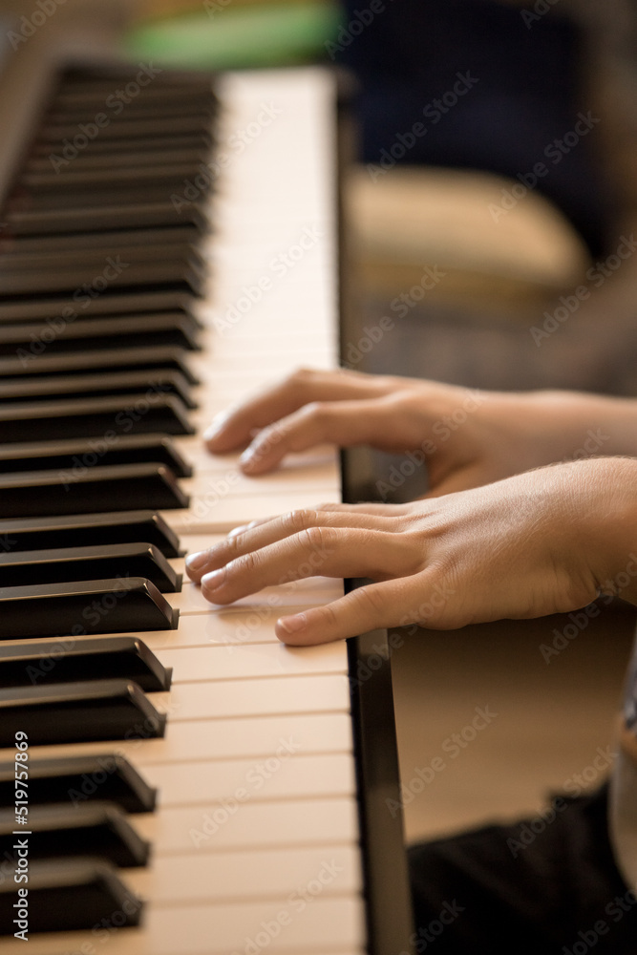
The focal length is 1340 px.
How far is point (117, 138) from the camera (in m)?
0.750
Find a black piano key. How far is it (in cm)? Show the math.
Pixel: (95, 197)
Endpoints: (7, 202), (205, 189)
Span in pixels = √((205 − 7)² + (202 − 189)²) = 198 px
Real span ≈ 10.4 cm
Distance = focal length × real span ÷ span in pixels = 1340 × 10.4 ÷ 198 = 70.4 cm
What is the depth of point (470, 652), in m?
0.839
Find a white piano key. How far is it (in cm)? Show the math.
Pixel: (221, 738)
Endpoints: (0, 753), (350, 730)
Span in pixels = √((350 − 0)² + (753 − 730)²) = 351 px
Real span ≈ 12.0 cm
Distance = focal length × real span ÷ span in pixels = 1340 × 12.0 ÷ 351 = 45.8 cm
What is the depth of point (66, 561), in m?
0.502
